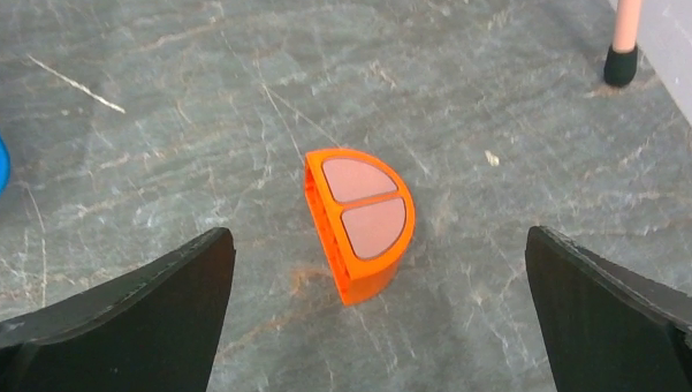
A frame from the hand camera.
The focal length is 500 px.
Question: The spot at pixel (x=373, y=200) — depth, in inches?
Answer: 8.5 inches

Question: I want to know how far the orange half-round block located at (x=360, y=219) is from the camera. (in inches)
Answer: 8.2 inches

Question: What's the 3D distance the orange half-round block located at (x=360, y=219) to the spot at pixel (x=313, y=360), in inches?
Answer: 2.4 inches

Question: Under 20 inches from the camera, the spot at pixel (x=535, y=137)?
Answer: yes

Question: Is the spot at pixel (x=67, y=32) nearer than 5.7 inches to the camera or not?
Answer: no

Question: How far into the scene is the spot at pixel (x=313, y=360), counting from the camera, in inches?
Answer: 8.1 inches

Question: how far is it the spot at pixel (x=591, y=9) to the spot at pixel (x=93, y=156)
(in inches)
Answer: 14.1 inches

